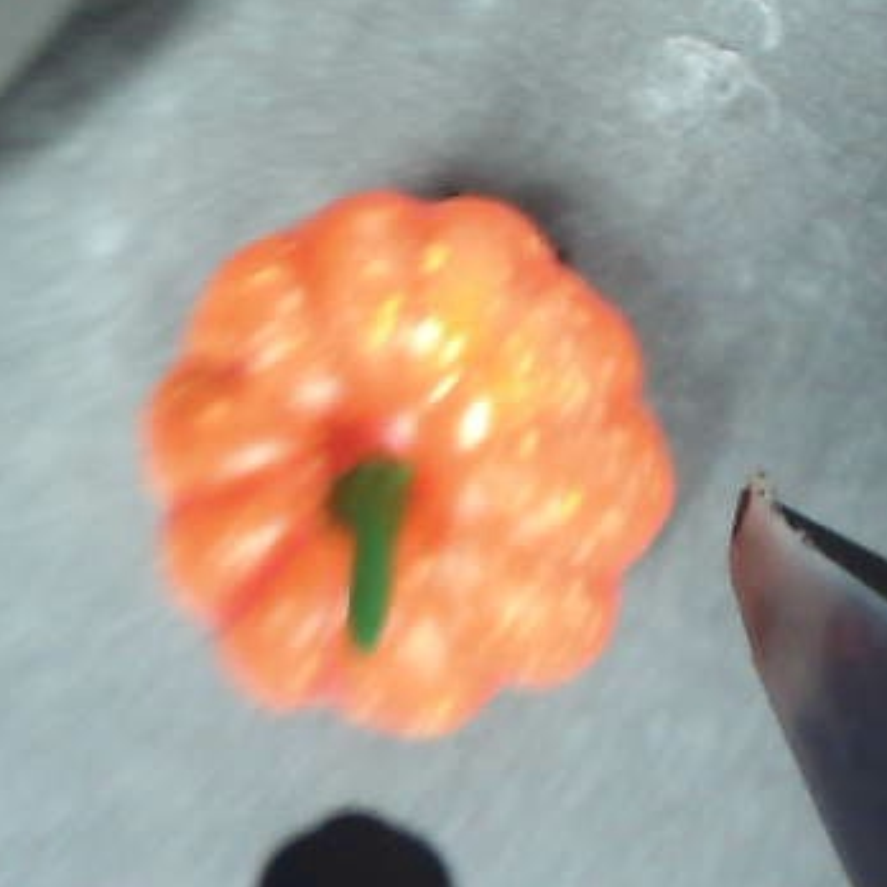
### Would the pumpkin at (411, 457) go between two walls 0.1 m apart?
Yes

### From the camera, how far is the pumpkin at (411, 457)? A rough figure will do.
17 cm

